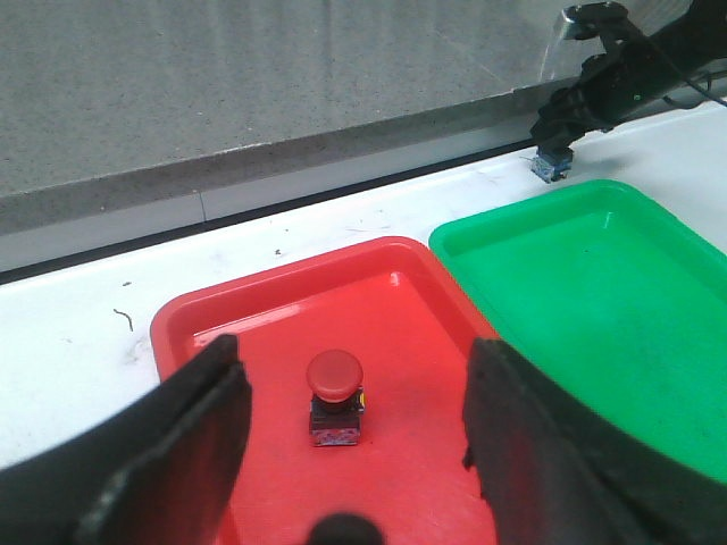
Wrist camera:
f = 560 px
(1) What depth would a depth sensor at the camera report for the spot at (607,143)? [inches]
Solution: roughly 29.5 inches
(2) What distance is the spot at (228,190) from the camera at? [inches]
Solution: roughly 22.9 inches
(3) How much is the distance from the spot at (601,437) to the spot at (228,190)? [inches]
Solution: roughly 21.3 inches
